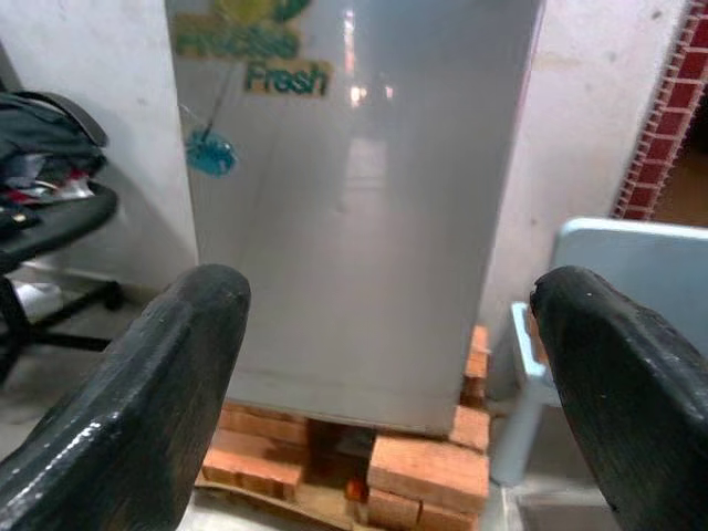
For pixel column 641, row 447 versus pixel column 99, row 143, the deeper object is pixel column 99, row 143.
The camera sees pixel column 345, row 498 at a depth of 903 mm.
Of the two, pixel column 335, row 113 and pixel column 167, row 318, the one nearest the camera is pixel column 167, row 318.
Judging by eye, pixel column 322, row 32 is 517 mm from the camera.
